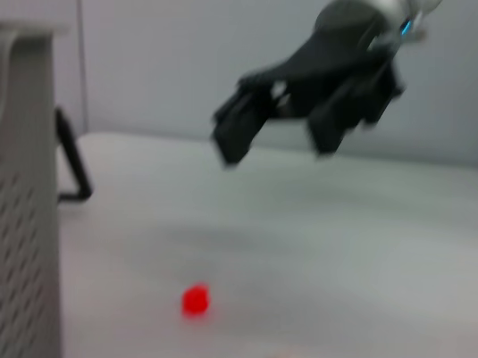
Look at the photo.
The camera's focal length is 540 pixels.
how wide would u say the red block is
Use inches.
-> 0.7 in
